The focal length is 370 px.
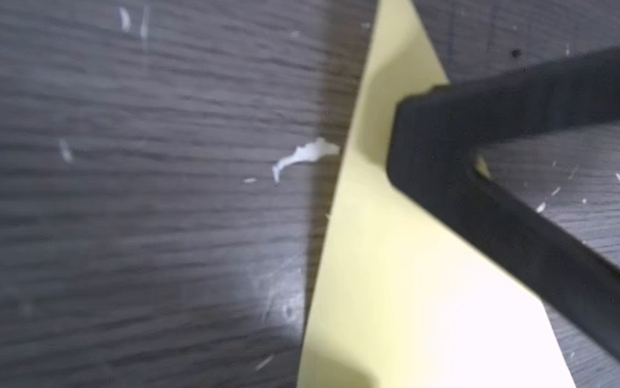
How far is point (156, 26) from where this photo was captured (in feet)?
0.22

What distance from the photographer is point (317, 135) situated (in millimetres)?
80

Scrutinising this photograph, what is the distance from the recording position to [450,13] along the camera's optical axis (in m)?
0.09

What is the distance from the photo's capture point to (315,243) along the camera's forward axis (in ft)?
0.27

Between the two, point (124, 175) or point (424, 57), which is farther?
point (424, 57)

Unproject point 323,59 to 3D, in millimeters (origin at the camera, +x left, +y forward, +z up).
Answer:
(-4, 79, 26)

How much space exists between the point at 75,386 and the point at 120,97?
0.05 m

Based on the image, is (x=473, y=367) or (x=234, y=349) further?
(x=473, y=367)

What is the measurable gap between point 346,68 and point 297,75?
0.01m

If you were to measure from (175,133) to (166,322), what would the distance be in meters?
0.03

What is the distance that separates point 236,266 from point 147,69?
0.120 feet

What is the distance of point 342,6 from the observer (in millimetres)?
80

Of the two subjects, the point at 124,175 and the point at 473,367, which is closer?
the point at 124,175

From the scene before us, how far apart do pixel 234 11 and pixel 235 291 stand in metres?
0.05

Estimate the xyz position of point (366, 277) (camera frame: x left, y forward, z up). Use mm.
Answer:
(-15, 88, -19)

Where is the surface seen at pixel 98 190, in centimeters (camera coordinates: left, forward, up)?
(3.4, 6.6, 0.0)

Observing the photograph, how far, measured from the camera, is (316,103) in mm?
80

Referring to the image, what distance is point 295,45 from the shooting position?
0.08 meters

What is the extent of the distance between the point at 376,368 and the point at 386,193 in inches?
1.68

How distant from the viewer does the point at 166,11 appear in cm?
6.7

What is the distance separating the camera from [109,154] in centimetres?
6.6
